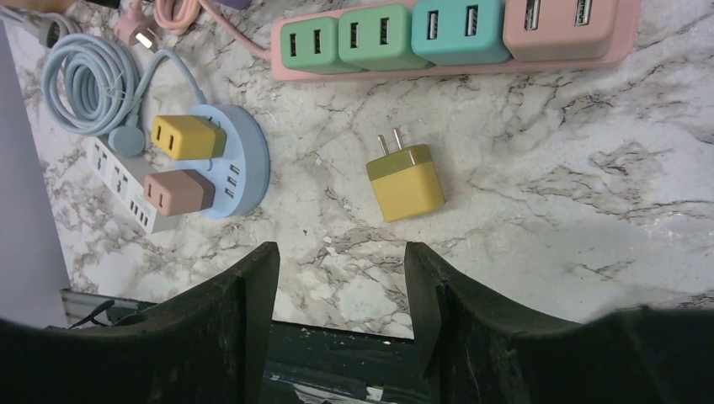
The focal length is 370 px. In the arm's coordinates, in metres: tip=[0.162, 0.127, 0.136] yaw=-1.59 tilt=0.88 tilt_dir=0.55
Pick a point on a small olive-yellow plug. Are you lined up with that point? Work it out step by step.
Small olive-yellow plug: pixel (402, 172)
Spot straight below the gripper: (437, 208)
Error right in the image: about -0.021 m
Error up in the image: about 0.023 m
Image right, in the arm's axes = (cos(yaw), sin(yaw)) = (cos(-1.59), sin(-1.59)) = (-0.019, -1.000)
Image up, in the arm's axes = (-sin(yaw), cos(yaw)) = (1.000, -0.019)
Move = error right * image right + error up * image up = -0.021 * (-0.019, -1.000) + 0.023 * (1.000, -0.019) = (0.023, 0.021) m
Goal = tip + move = (0.162, 0.127) + (0.023, 0.021) = (0.185, 0.148) m
Length of the move = sqrt(0.023^2 + 0.021^2) = 0.031 m
Lined up (within 0.02 m)? 0.031 >= 0.02, so no
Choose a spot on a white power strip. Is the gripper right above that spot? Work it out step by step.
White power strip: pixel (122, 172)
Spot straight below the gripper: (437, 208)
Error right in the image: about -0.381 m
Error up in the image: about 0.008 m
Image right, in the arm's axes = (cos(yaw), sin(yaw)) = (cos(-1.59), sin(-1.59)) = (-0.019, -1.000)
Image up, in the arm's axes = (-sin(yaw), cos(yaw)) = (1.000, -0.019)
Move = error right * image right + error up * image up = -0.381 * (-0.019, -1.000) + 0.008 * (1.000, -0.019) = (0.015, 0.381) m
Goal = tip + move = (0.162, 0.127) + (0.015, 0.381) = (0.177, 0.508) m
Length of the move = sqrt(0.015^2 + 0.381^2) = 0.381 m
Lined up (within 0.02 m)? 0.381 >= 0.02, so no
